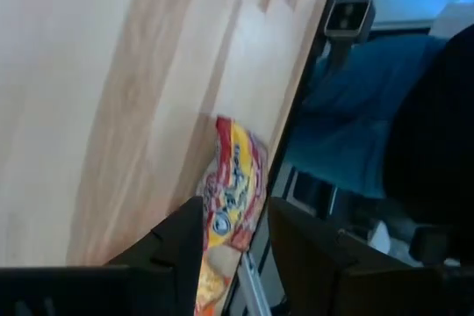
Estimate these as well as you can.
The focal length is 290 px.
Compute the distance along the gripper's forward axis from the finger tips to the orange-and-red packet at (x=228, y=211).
12.4 cm
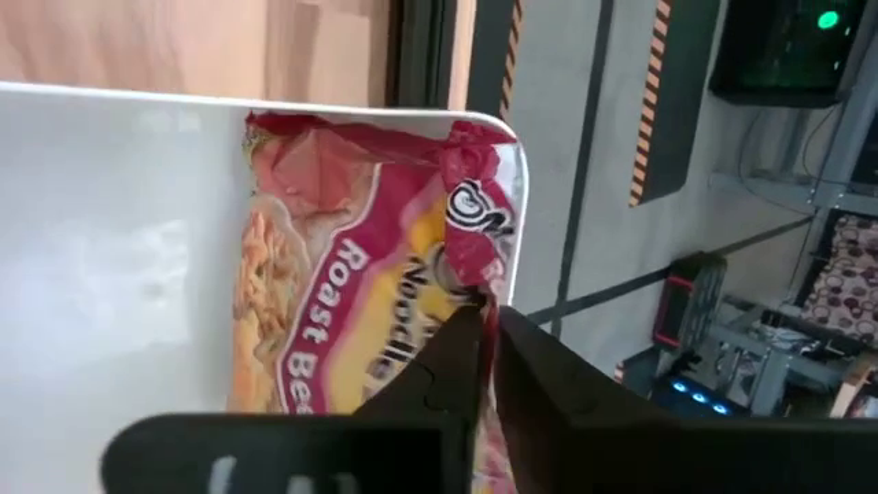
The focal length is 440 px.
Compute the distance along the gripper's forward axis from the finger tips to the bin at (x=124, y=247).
4.0 cm
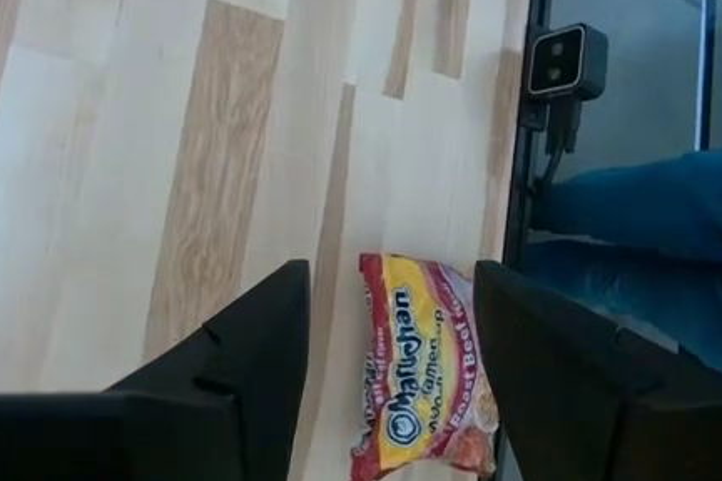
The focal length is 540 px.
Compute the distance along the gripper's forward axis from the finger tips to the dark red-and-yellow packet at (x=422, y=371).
15.2 cm
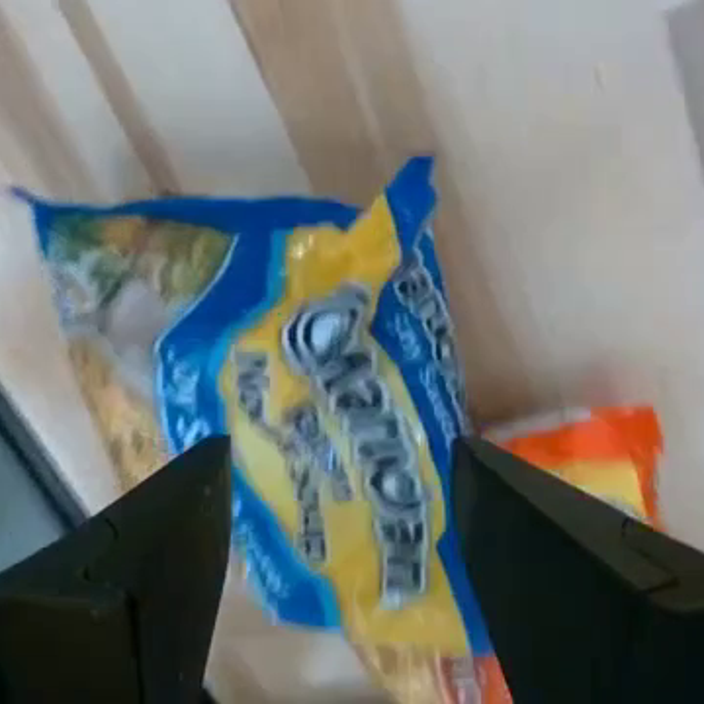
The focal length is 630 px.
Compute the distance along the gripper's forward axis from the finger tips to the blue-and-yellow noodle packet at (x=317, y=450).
3.3 cm
